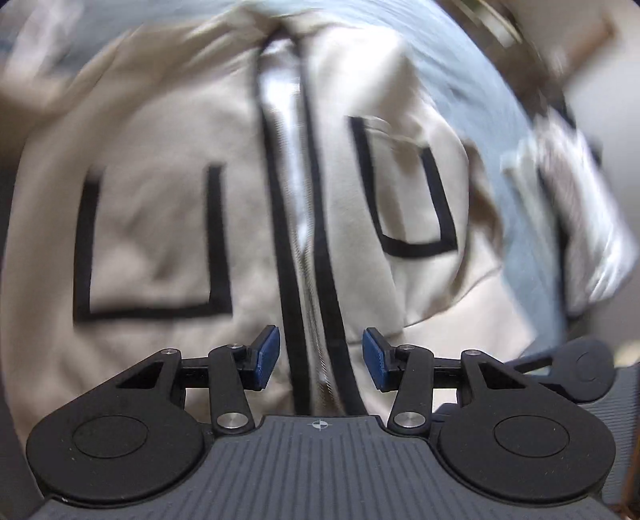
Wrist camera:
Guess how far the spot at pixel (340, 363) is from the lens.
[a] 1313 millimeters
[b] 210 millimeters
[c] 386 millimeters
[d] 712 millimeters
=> b
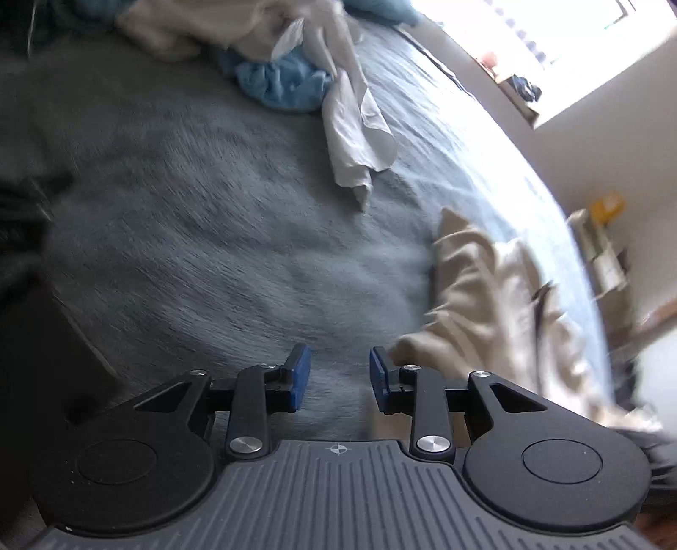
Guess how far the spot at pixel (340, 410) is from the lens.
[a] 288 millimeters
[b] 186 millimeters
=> b
